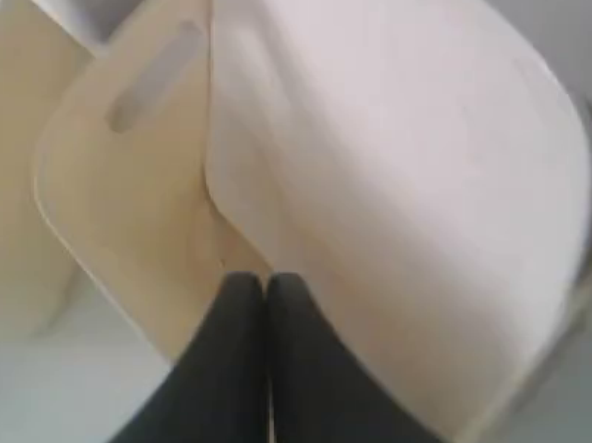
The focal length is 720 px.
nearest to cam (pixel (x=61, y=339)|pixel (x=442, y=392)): Pixel (x=442, y=392).
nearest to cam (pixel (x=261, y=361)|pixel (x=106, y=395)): Pixel (x=261, y=361).
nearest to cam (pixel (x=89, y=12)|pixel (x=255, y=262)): Pixel (x=255, y=262).
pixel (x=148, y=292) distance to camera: 0.318 metres.
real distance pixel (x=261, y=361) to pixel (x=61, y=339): 0.425 metres.
